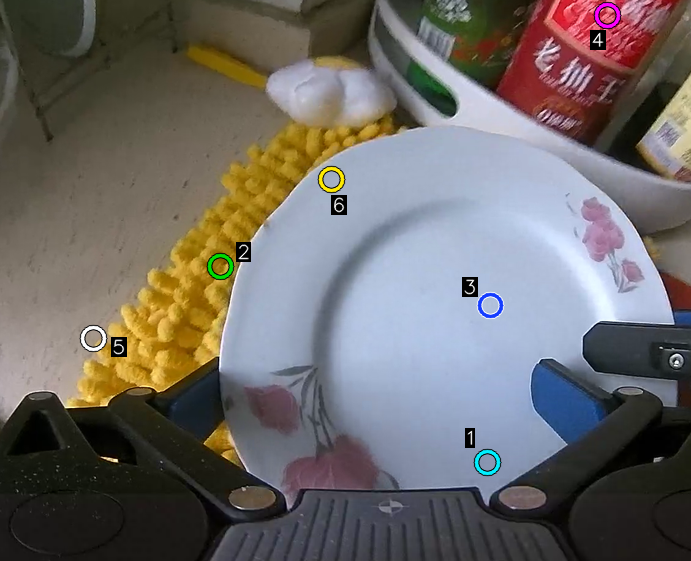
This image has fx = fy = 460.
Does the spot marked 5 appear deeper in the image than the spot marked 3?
yes
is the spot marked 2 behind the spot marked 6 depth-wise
yes
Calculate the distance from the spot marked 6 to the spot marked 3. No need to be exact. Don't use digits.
sixty-seven millimetres
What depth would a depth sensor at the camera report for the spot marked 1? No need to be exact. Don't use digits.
one hundred thirty-six millimetres
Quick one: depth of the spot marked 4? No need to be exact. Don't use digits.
one hundred thirty-nine millimetres
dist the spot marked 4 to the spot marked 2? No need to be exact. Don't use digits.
one hundred ninety-one millimetres
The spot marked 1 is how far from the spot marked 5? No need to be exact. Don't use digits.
one hundred sixty-seven millimetres
